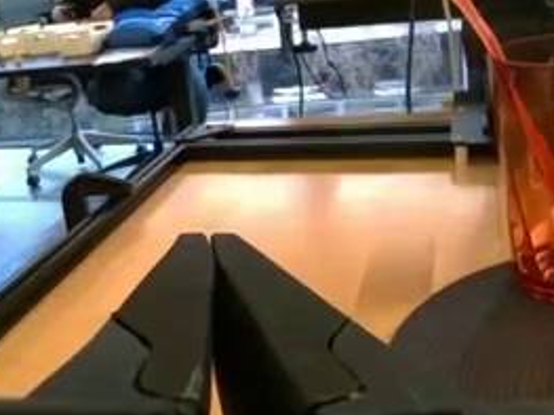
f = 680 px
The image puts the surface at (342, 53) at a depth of 3314 millimeters.
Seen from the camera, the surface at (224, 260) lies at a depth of 94 millimeters.
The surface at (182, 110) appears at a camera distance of 2447 millimeters.
